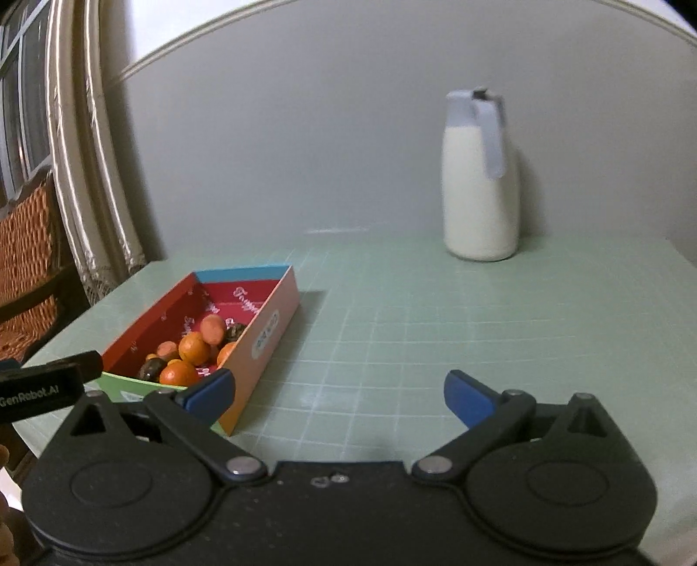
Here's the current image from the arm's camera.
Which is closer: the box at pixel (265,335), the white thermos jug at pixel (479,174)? the box
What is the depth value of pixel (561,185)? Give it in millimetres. roughly 482 mm
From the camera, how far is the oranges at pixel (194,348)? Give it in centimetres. roughly 32.0 cm
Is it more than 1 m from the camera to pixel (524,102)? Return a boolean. false
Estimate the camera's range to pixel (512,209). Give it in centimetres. roughly 42.9 cm
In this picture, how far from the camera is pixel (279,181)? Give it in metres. roughly 0.628 m
